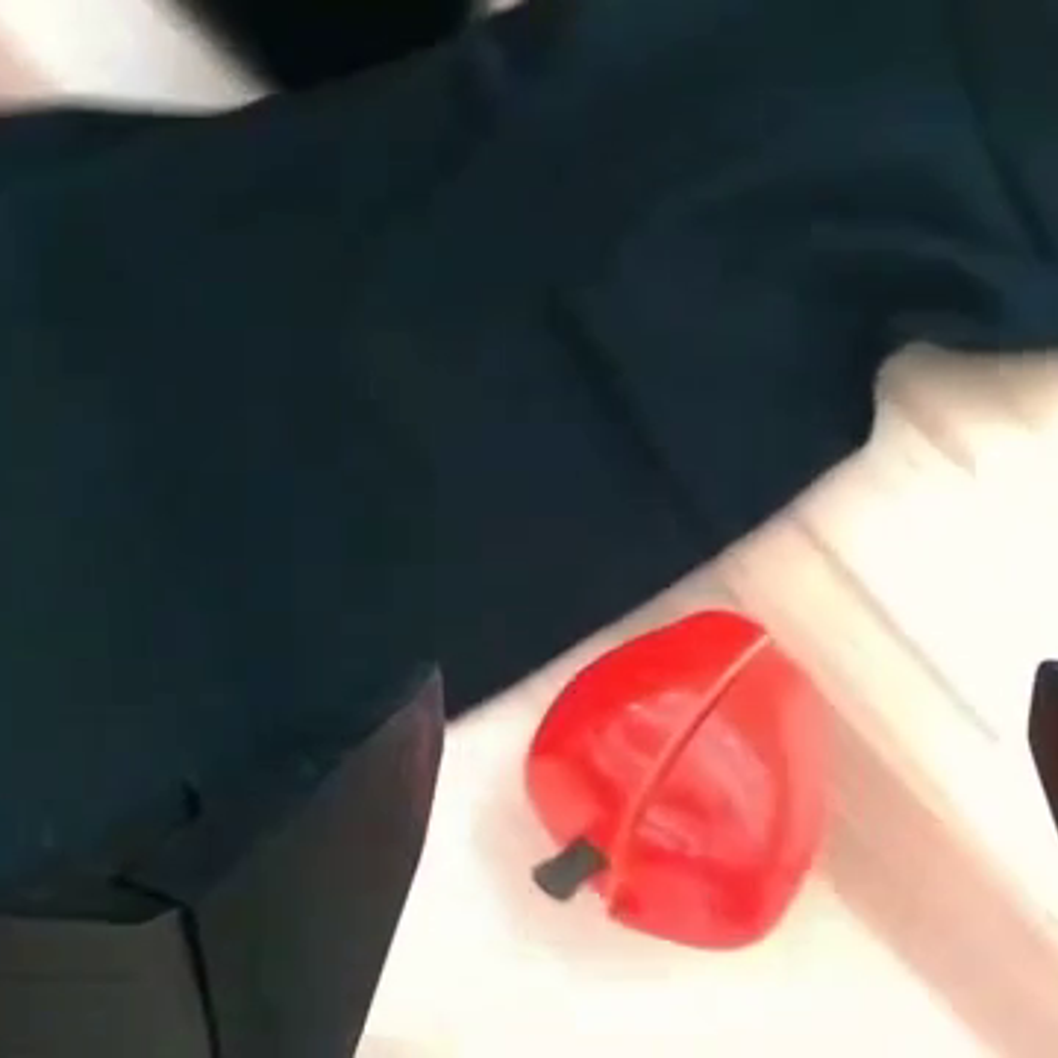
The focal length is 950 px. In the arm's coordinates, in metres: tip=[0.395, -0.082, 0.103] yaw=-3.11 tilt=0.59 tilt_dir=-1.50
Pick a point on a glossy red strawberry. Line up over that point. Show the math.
Glossy red strawberry: pixel (677, 777)
Going straight down, the gripper lands at: (732, 716)
Offset right in the image ~ -0.010 m
Offset up in the image ~ -0.010 m
Image right, in the arm's axes = (cos(yaw), sin(yaw)) = (cos(-3.11), sin(-3.11)) = (-1.000, -0.032)
Image up, in the arm's axes = (-sin(yaw), cos(yaw)) = (0.032, -1.000)
Move = offset right * image right + offset up * image up = -0.010 * (-1.000, -0.032) + (-0.010) * (0.032, -1.000) = (0.010, 0.010) m
New position = tip + move = (0.395, -0.082) + (0.010, 0.010) = (0.405, -0.072) m
Length of the move = sqrt(0.010**2 + 0.010**2) = 0.014 m
Lined up before moving (within 0.02 m)? 0.014 < 0.02, so yes
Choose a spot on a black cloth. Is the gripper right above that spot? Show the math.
Black cloth: pixel (318, 442)
Going straight down, the gripper lands at: (732, 716)
Offset right in the image ~ -0.094 m
Offset up in the image ~ 0.065 m
Image right, in the arm's axes = (cos(yaw), sin(yaw)) = (cos(-3.11), sin(-3.11)) = (-1.000, -0.032)
Image up, in the arm's axes = (-sin(yaw), cos(yaw)) = (0.032, -1.000)
Move = offset right * image right + offset up * image up = -0.094 * (-1.000, -0.032) + 0.065 * (0.032, -1.000) = (0.096, -0.062) m
New position = tip + move = (0.395, -0.082) + (0.096, -0.062) = (0.491, -0.144) m
Length of the move = sqrt(0.096**2 + (-0.062)**2) = 0.114 m
Lined up (within 0.02 m)? 0.114 >= 0.02, so no
